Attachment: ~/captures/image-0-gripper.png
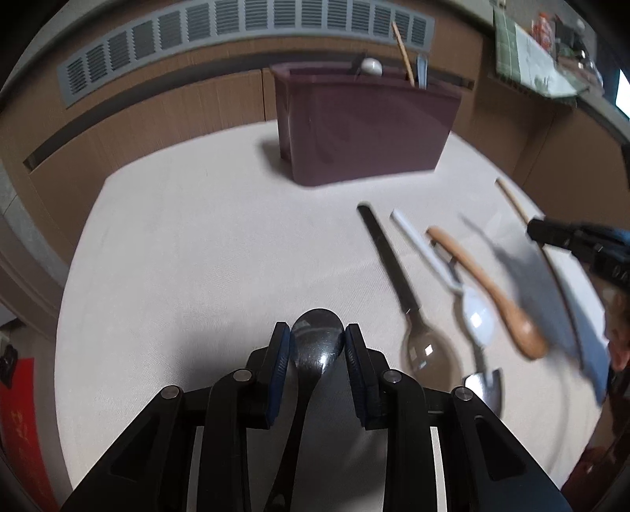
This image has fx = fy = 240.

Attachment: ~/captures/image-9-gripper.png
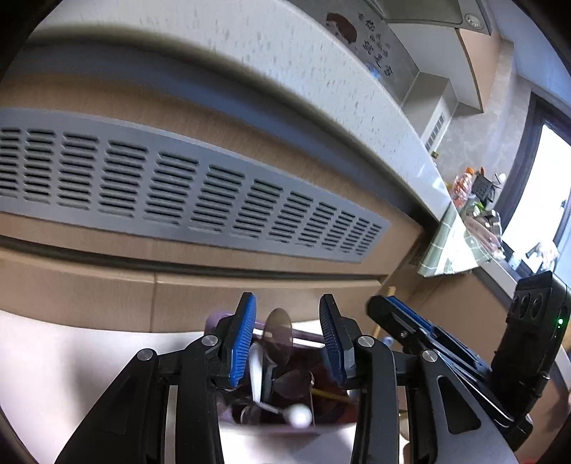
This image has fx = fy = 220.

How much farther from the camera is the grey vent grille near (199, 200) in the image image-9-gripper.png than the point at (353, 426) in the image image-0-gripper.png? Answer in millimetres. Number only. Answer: 49
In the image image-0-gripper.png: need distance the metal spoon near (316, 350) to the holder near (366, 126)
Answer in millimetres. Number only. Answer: 178
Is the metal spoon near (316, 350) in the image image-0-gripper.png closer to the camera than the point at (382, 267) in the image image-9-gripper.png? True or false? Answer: True
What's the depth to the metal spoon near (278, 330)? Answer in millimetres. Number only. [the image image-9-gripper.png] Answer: 129
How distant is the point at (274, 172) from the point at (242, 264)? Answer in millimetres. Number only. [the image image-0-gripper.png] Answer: 117
